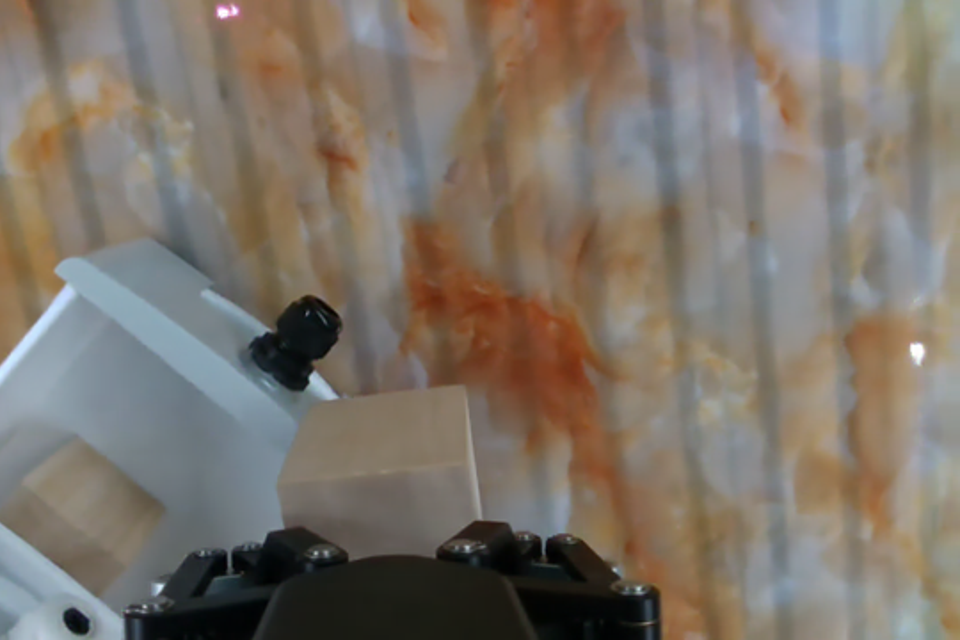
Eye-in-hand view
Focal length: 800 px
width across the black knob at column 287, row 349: 0.9 inches
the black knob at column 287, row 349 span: 1.4 inches
